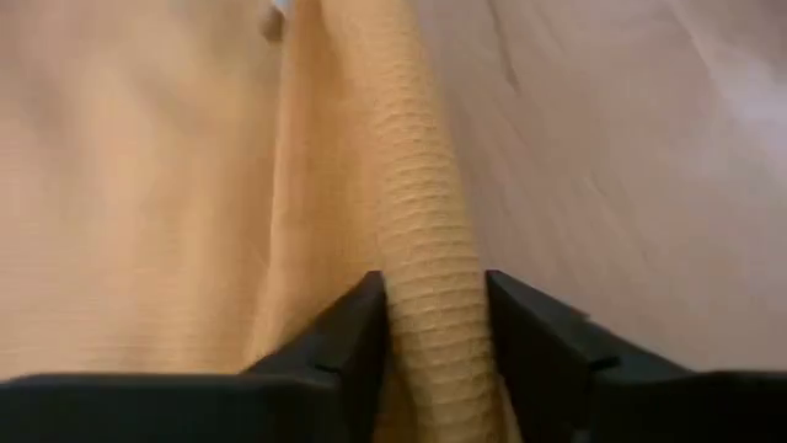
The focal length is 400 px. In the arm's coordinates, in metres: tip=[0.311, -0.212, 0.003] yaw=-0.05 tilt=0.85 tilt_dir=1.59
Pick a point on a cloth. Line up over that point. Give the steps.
Cloth: at (228, 170)
Spot straight below the gripper: (433, 296)
Offset right in the image ~ -0.076 m
Offset up in the image ~ 0.055 m
Image right, in the arm's axes = (cos(yaw), sin(yaw)) = (cos(-0.05), sin(-0.05)) = (0.999, -0.050)
Image up, in the arm's axes = (-sin(yaw), cos(yaw)) = (0.050, 0.999)
Move = offset right * image right + offset up * image up = -0.076 * (0.999, -0.050) + 0.055 * (0.050, 0.999) = (-0.073, 0.059) m
Target = tip + move = (0.311, -0.212) + (-0.073, 0.059) = (0.238, -0.153) m
Distance to move = sqrt((-0.073)**2 + 0.059**2) = 0.094 m
Lined up before moving (within 0.02 m)? 0.094 >= 0.02, so no
